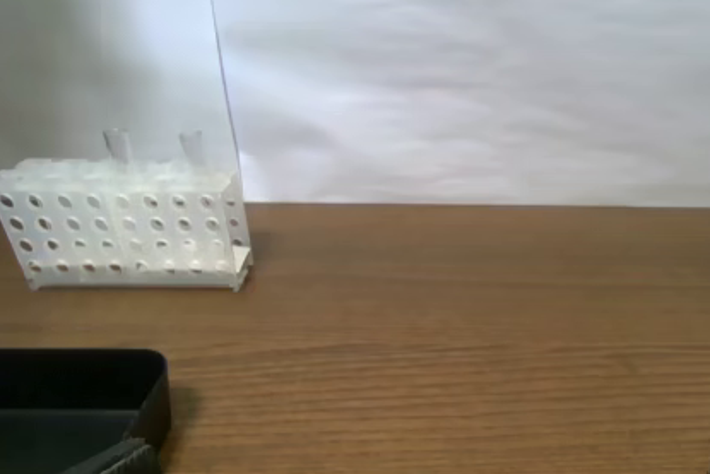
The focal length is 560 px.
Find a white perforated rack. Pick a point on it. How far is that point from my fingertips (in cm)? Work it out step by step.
Where the fingertips would meet: pixel (437, 471), depth ≈ 9.8 cm
White perforated rack: pixel (117, 223), depth ≈ 43.8 cm
Ahead = object depth - fingertip depth = 43.8 - 9.8 = 34.0 cm
Right of the fingertips ≈ -25.1 cm
Down from the fingertips ≈ -9.4 cm
Straight-line distance = √(ahead² + right² + down²) = √(34.0² + (-25.1)² + (-9.4)²) = 43.3 cm
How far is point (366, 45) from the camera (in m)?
0.539
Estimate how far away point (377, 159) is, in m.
0.603
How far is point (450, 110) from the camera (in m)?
0.574
